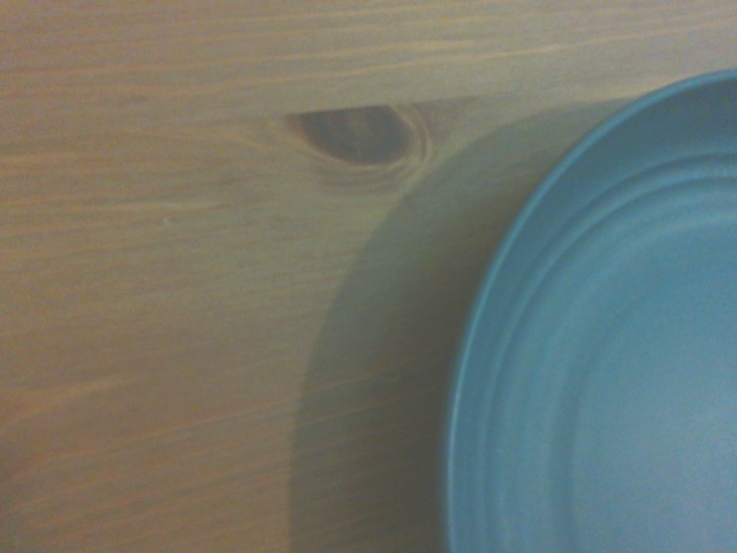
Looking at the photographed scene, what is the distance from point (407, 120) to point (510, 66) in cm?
3.2

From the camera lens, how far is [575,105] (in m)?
0.178

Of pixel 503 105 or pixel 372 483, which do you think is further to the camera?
pixel 503 105

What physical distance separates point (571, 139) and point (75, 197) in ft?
0.383

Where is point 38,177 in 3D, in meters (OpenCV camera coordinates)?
(-0.065, -0.019, 0.139)

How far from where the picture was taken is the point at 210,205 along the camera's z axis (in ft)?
0.484

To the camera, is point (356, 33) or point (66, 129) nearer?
point (66, 129)

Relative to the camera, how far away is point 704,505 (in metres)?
0.166

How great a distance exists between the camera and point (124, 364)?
0.451 ft

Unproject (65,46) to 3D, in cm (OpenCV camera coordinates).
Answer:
(-6.2, -4.7, 14.4)

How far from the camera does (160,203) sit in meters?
0.145

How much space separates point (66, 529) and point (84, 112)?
8.1 cm

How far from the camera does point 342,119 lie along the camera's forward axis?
6.28 inches

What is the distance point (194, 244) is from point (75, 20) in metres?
0.053

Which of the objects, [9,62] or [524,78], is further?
[524,78]

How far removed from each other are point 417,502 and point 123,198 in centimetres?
8.8

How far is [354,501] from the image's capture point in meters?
0.146

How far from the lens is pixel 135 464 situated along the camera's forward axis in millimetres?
135

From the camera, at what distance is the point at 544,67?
0.178 metres

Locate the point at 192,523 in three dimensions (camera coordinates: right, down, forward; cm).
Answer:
(-3.4, 4.8, 13.6)

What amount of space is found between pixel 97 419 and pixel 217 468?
25 mm
